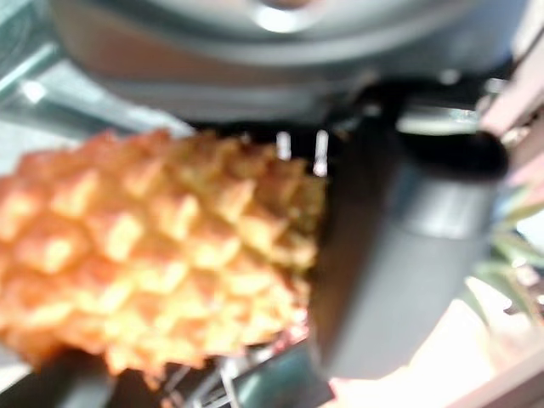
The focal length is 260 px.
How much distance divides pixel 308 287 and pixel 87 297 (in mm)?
64

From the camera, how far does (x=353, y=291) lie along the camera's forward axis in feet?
0.20

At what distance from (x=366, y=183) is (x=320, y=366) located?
0.06 meters

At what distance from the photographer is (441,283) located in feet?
0.19

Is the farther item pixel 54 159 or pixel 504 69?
pixel 54 159

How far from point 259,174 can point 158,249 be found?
0.04 metres

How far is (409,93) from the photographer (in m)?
0.05

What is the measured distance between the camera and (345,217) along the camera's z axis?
0.07 m

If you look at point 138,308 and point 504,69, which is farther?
point 138,308

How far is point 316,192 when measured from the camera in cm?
8.8

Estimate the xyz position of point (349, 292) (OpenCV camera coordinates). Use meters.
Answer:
(0.016, 0.019, 0.063)

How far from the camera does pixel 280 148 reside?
9.5 cm

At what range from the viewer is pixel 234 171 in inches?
3.22

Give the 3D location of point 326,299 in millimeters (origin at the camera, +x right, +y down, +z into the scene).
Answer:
(12, 25, 77)

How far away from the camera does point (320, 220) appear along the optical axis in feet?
0.28

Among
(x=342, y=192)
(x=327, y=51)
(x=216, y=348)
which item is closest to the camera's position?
(x=327, y=51)
